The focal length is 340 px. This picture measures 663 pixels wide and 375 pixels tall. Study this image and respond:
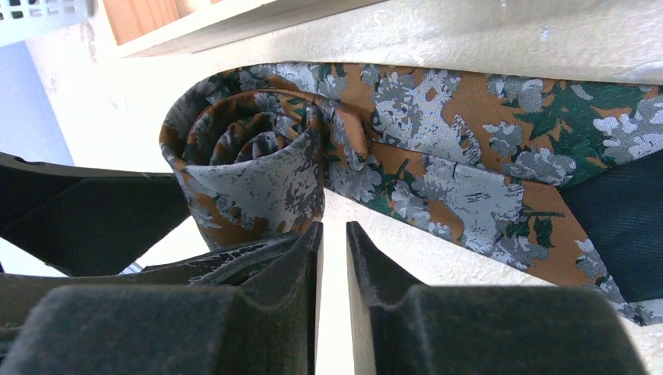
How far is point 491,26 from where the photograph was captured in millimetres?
120

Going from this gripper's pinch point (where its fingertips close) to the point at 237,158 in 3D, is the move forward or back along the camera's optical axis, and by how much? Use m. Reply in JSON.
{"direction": "forward", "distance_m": 0.019}

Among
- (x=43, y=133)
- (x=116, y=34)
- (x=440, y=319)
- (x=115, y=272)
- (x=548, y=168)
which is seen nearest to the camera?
(x=440, y=319)

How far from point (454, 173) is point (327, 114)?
0.065m

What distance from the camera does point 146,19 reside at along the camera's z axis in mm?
216

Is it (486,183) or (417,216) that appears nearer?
(486,183)

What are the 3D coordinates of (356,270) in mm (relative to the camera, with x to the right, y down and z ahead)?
(5, 21, 91)

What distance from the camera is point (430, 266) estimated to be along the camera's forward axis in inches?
6.86

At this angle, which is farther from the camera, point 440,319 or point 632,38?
point 632,38

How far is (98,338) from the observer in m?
0.031

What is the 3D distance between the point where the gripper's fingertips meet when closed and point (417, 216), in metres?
0.040

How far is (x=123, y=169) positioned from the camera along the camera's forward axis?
0.432m

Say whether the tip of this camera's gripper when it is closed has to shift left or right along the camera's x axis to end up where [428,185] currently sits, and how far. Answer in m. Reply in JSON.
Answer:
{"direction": "right", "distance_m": 0.042}

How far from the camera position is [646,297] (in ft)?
0.371

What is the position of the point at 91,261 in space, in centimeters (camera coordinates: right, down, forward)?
(-11.1, 3.1, 15.2)

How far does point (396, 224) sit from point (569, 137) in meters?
0.088

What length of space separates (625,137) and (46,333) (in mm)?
138

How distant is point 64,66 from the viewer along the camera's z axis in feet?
1.460

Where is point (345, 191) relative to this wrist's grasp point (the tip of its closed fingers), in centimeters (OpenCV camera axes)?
(0.6, -1.6, 3.0)

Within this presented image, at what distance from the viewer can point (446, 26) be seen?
130 millimetres

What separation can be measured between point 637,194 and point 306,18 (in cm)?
15.0

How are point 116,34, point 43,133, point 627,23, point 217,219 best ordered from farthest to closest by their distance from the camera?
point 43,133 > point 116,34 > point 217,219 > point 627,23

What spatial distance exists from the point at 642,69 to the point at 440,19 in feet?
0.218

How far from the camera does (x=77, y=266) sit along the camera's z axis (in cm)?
14.9

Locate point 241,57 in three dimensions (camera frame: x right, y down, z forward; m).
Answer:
(-0.060, -0.085, 0.211)

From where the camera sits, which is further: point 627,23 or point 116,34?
point 116,34

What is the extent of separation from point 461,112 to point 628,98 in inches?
1.98
